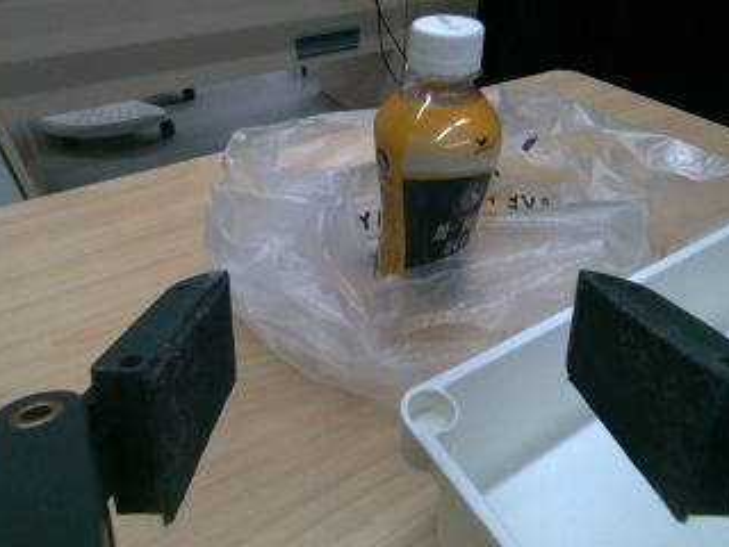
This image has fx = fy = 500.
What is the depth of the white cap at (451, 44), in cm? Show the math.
True span ≈ 2.9 cm
Edges: (408, 44), (481, 44)
Span in the image = 481 - 408 = 73 px
Distance from the camera = focal length × true span / span in the image = 500 × 2.9 / 73 = 19.9 cm
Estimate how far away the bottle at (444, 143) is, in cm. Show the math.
True span ≈ 5.3 cm
Edges: (377, 145), (500, 143)
Span in the image = √((500 - 377)² + (145 - 143)²) = 123 px
Distance from the camera = focal length × true span / span in the image = 500 × 5.3 / 123 = 21.5 cm
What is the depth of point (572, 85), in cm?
60.4
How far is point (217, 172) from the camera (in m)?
0.442
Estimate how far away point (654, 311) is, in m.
0.082
